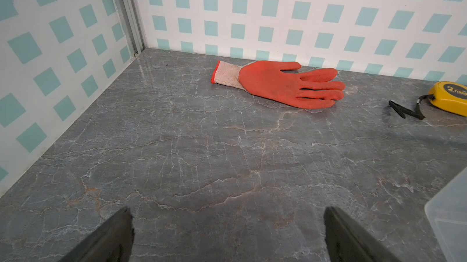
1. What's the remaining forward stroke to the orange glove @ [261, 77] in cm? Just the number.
27.1
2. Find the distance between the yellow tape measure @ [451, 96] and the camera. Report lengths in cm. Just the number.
30.8
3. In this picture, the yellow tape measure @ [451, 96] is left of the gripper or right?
right
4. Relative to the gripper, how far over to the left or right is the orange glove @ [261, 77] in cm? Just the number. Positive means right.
+6.3
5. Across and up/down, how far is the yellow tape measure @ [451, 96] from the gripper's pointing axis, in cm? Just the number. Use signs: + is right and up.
[+35.6, -3.3]
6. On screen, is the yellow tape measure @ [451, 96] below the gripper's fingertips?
no
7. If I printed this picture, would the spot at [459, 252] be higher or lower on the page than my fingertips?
lower
